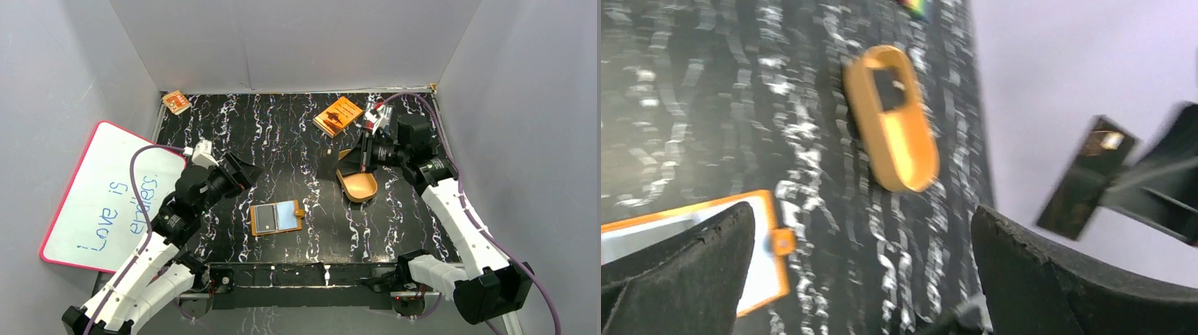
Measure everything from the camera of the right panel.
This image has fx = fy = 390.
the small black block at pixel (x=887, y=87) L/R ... right
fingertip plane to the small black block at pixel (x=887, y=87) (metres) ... 0.324
